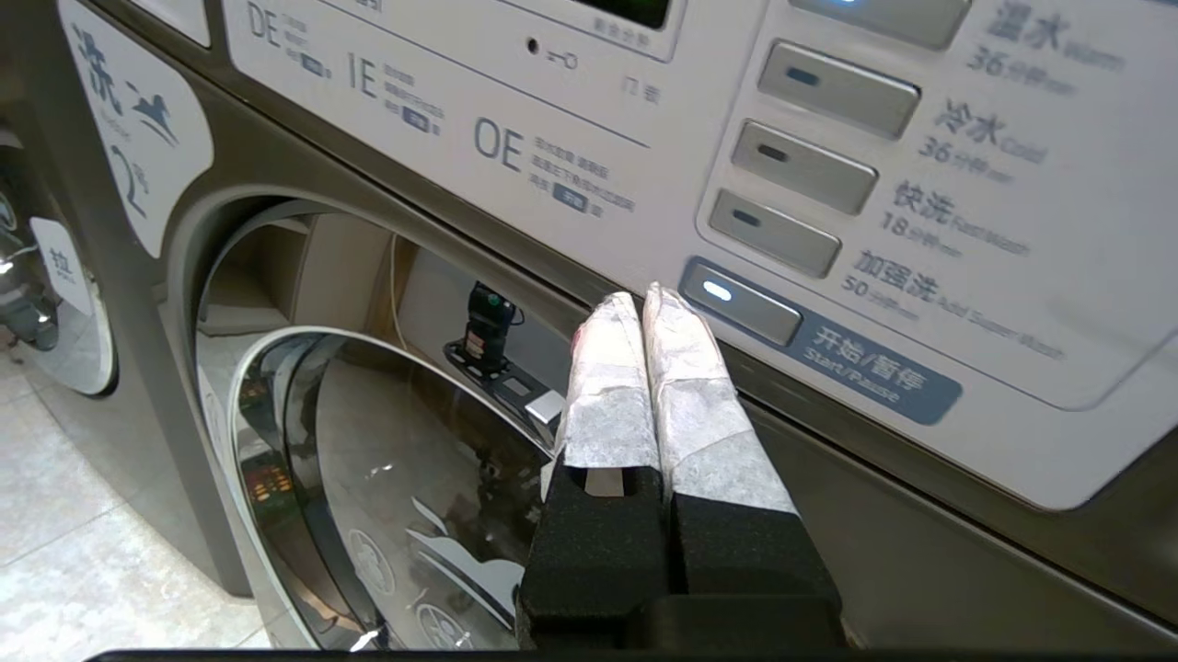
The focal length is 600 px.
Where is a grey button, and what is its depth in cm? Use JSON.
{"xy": [836, 88], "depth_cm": 11.3}
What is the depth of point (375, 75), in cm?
18.3
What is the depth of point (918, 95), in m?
0.11
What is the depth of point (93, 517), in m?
0.99
